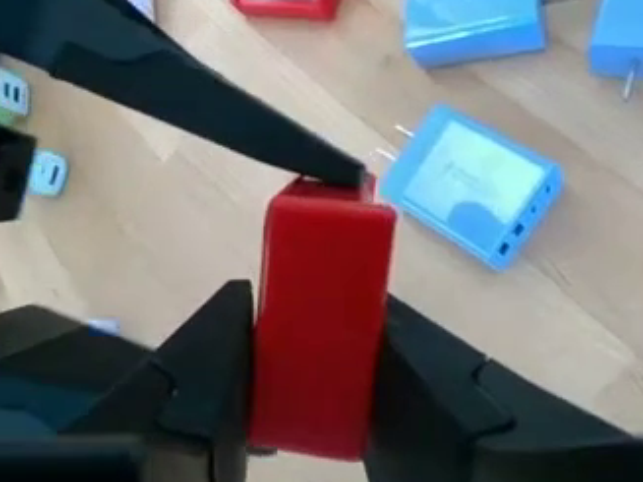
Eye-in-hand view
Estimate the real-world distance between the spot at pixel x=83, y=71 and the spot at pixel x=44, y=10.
1.2 centimeters
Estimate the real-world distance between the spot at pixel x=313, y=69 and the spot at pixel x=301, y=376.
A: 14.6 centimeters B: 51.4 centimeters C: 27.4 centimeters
C
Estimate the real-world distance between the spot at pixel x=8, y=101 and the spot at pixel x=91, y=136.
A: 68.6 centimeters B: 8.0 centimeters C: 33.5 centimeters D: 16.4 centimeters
B
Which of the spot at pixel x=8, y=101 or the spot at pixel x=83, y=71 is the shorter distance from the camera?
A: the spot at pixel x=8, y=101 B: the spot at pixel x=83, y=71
B
